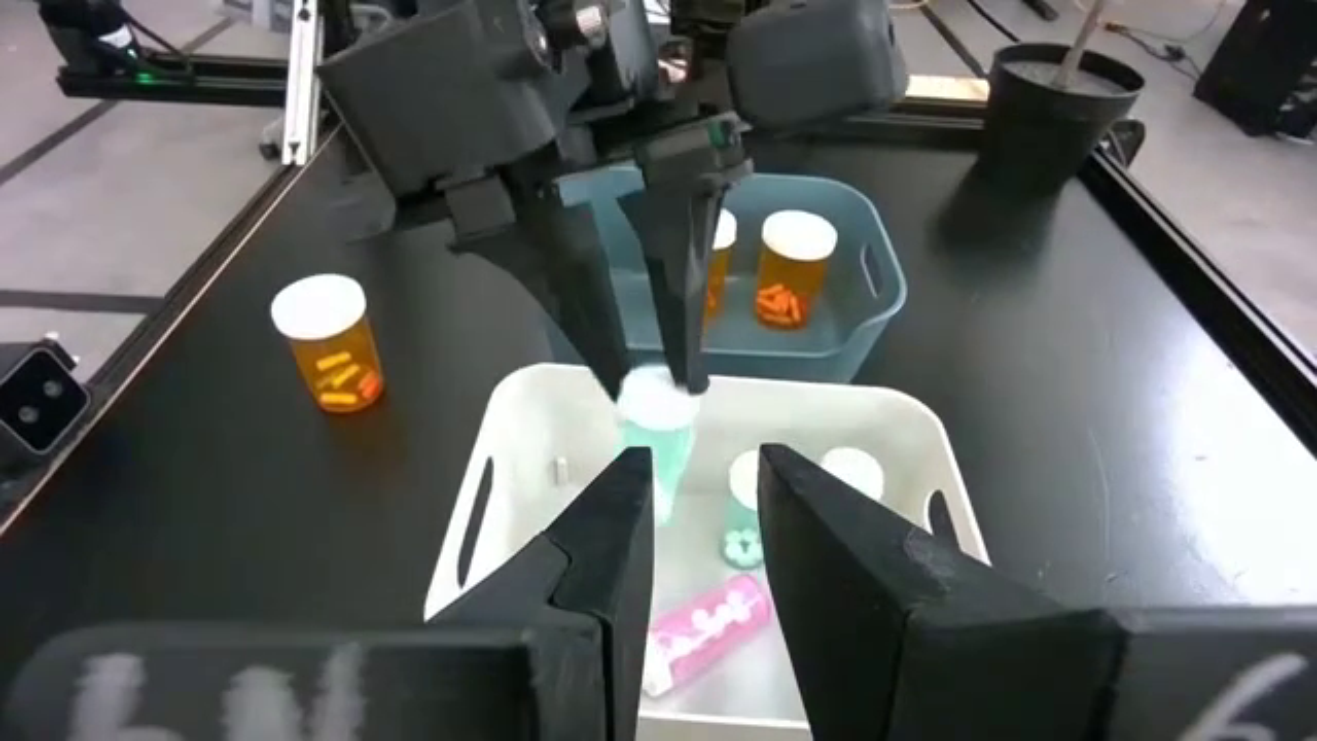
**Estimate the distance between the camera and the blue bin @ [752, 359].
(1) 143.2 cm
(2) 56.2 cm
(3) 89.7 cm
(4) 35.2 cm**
4

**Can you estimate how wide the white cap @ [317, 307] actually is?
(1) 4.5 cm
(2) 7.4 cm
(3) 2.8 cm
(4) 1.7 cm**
1

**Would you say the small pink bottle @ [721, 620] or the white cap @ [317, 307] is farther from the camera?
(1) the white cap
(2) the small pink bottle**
1

